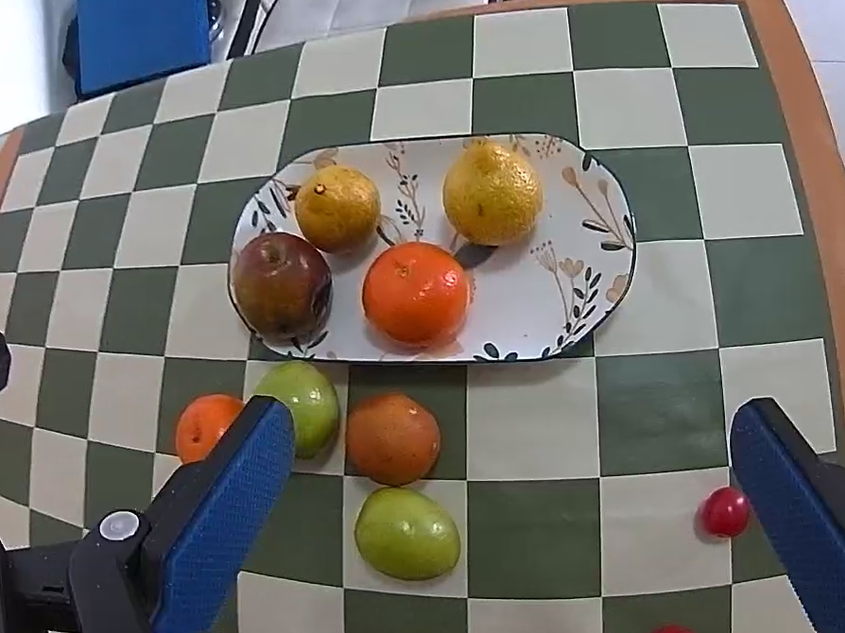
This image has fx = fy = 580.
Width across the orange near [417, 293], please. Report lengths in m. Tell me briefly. Somewhere near 0.064 metres.
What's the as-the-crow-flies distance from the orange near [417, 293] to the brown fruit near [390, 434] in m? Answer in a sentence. It comes to 0.083 metres.
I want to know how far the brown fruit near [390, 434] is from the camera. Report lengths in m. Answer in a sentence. It's roughly 0.307 metres from the lens.
